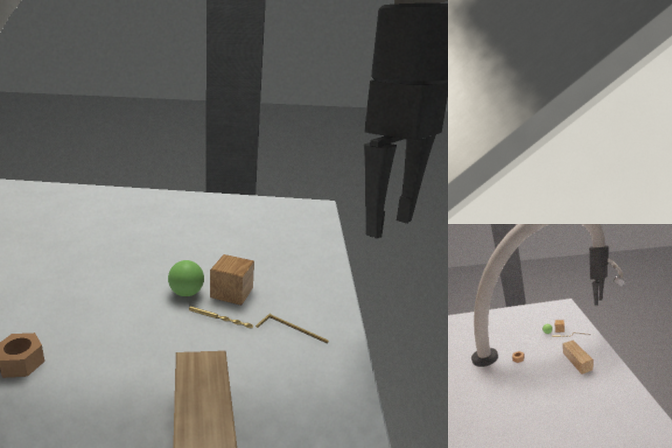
Tell me the distance from the viewpoint to the spot at (487, 205).
Answer: Estimated at 218 mm.
Say the depth of the spot at (500, 200).
Answer: Depth: 217 mm.
Give me the direct distance from the spot at (521, 198) to the spot at (564, 139).
Answer: Around 30 mm.
